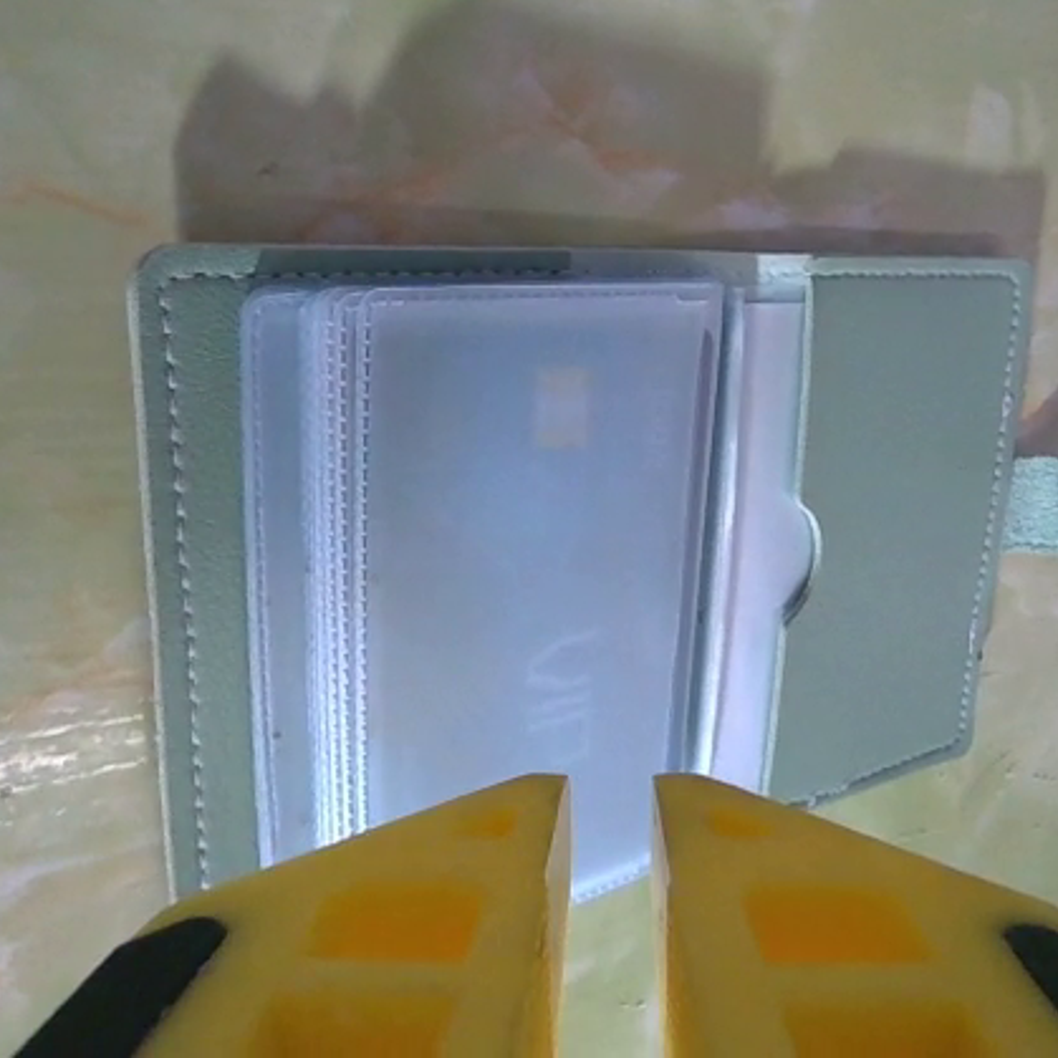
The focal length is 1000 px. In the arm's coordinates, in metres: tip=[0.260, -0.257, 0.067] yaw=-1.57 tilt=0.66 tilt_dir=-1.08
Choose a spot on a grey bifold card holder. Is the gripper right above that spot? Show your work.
Grey bifold card holder: at (602, 516)
Going straight down, the gripper lands at: (433, 623)
Error right in the image ~ 0.026 m
Error up in the image ~ 0.010 m
Image right, in the arm's axes = (cos(yaw), sin(yaw)) = (cos(-1.57), sin(-1.57)) = (0.001, -1.000)
Image up, in the arm's axes = (-sin(yaw), cos(yaw)) = (1.000, 0.001)
Move = error right * image right + error up * image up = 0.026 * (0.001, -1.000) + 0.010 * (1.000, 0.001) = (0.010, -0.026) m
New position = tip + move = (0.260, -0.257) + (0.010, -0.026) = (0.270, -0.283) m
Distance to move = sqrt(0.010**2 + (-0.026)**2) = 0.028 m
Lined up (within 0.02 m)? 0.028 >= 0.02, so no
